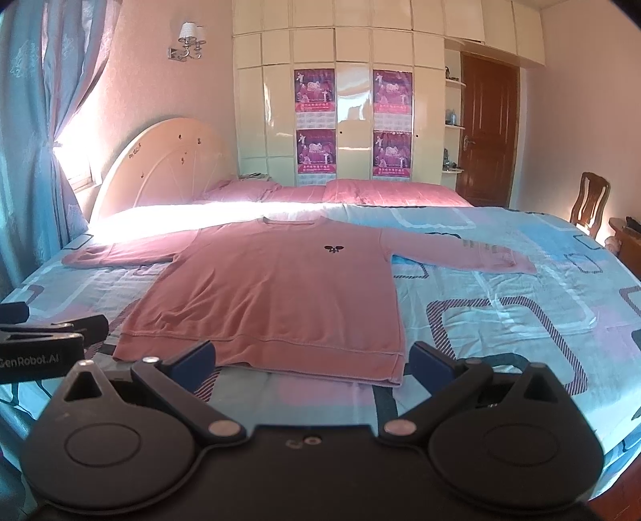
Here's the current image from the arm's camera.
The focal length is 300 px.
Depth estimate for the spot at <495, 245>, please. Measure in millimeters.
687 millimeters
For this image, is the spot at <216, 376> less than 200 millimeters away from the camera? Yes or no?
No
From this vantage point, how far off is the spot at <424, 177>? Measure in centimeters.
294.8 centimeters
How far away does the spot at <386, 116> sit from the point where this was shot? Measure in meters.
2.649 meters
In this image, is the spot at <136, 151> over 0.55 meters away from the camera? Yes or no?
Yes
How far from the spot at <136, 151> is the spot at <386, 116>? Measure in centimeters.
236.7 centimeters
